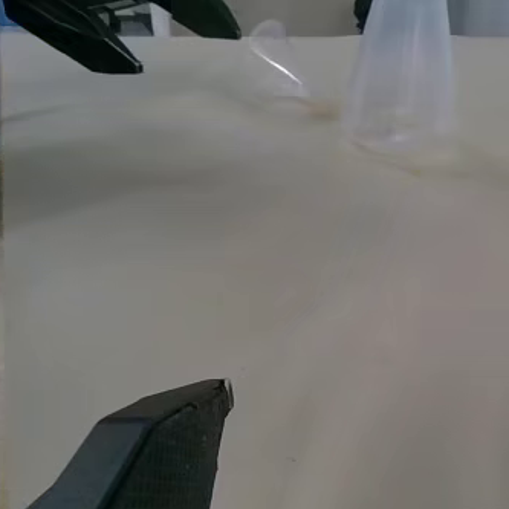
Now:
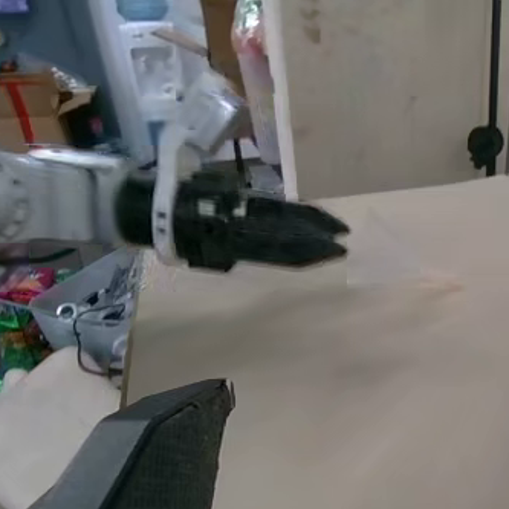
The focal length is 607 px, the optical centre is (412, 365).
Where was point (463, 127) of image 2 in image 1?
out of view
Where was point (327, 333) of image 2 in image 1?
[208, 152]
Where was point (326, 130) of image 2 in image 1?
out of view
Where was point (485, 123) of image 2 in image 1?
out of view
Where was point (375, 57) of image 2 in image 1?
out of view
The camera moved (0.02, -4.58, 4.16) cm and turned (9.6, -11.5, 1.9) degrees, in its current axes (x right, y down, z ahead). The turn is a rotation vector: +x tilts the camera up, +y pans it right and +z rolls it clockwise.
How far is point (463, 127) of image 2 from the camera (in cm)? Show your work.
Match in image 1: out of view, so can't triangulate
Estimated depth: about 98.5 cm
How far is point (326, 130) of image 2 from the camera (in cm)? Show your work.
Match in image 1: out of view, so can't triangulate
Estimated depth: about 92.8 cm
